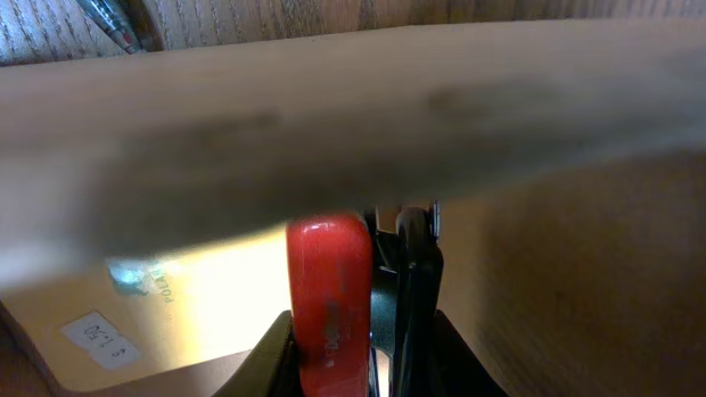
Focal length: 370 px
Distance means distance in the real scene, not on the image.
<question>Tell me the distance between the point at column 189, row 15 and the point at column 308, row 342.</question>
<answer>~3.3 inches</answer>
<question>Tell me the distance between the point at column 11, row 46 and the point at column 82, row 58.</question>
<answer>~0.6 inches</answer>
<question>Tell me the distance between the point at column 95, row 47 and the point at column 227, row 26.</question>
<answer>~1.3 inches</answer>
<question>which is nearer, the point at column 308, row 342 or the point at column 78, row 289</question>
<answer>the point at column 308, row 342</answer>
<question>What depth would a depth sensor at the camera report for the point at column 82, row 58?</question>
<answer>~3.7 inches</answer>
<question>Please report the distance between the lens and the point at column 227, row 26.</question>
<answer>~3.8 inches</answer>
